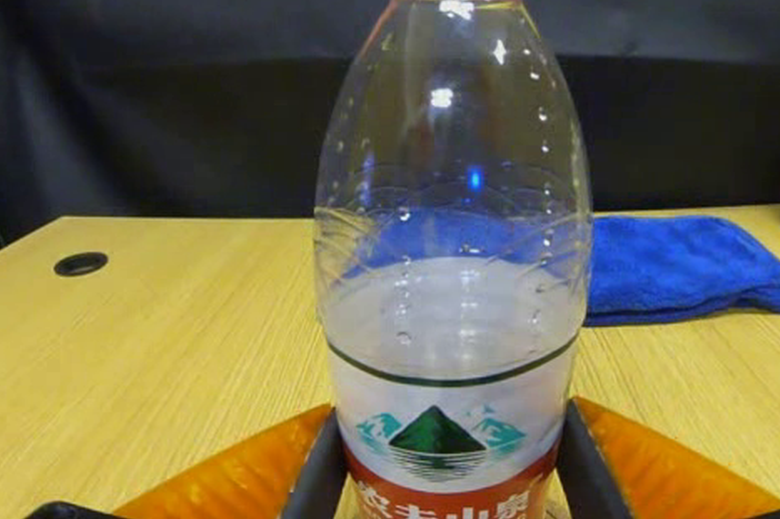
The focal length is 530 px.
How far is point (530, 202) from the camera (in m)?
0.09
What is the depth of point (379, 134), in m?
0.09
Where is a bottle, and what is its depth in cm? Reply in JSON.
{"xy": [450, 204], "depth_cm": 8.4}
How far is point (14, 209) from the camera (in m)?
0.50
